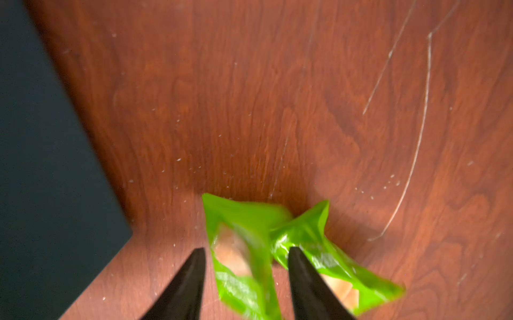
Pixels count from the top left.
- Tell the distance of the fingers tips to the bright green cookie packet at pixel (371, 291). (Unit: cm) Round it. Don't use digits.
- Seven centimetres.
